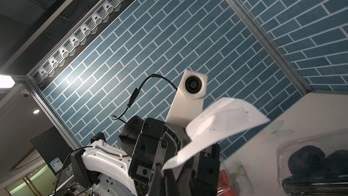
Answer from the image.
- the black berry box at (320, 166) lateral position vs fingertips (cm): right 34.8
- the black berry box at (320, 166) range from camera (cm): 31.6
